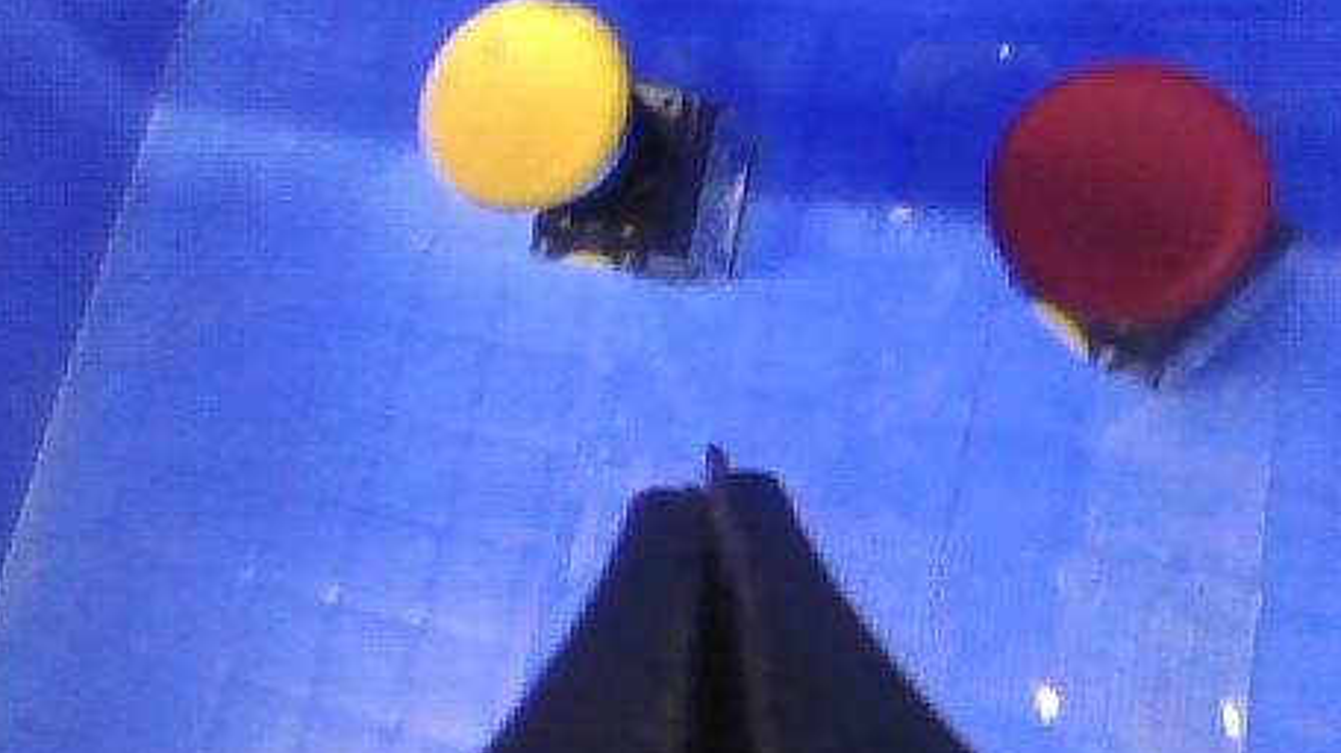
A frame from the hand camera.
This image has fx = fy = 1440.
Q1. How much jaw opening does the red button @ x=1133, y=177 require? [centimetres] Return JSON.
A1. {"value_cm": 4}

Q2. Is the red button @ x=1133, y=177 or the yellow button @ x=524, y=110 the nearer one? Return JSON.
A2. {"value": "red button"}

